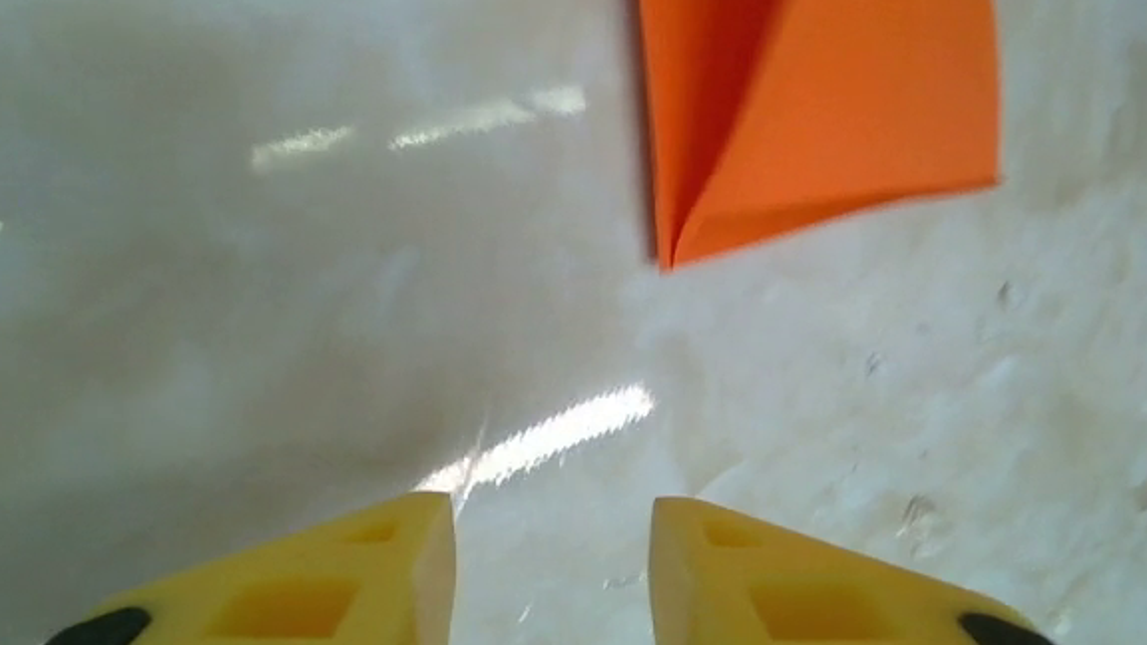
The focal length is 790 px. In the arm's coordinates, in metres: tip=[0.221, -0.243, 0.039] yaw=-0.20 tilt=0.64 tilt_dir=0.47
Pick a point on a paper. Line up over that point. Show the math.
Paper: pixel (797, 0)
Where the gripper would land: (452, 454)
Gap right in the picture ≈ 0.068 m
Gap up in the picture ≈ 0.077 m
Picture right, in the arm's axes = (cos(yaw), sin(yaw)) = (cos(-0.20), sin(-0.20)) = (0.980, -0.199)
Picture up, in the arm's axes = (-sin(yaw), cos(yaw)) = (0.199, 0.980)
Move = gap right × picture right + gap up × picture up = 0.068 × (0.980, -0.199) + 0.077 × (0.199, 0.980) = (0.082, 0.062) m
New position = tip + move = (0.221, -0.243) + (0.082, 0.062) = (0.303, -0.181) m
Length of the move = √(0.082² + 0.062²) = 0.103 m
Lined up before the move (within 0.02 m)? 0.103 ≥ 0.02, so no
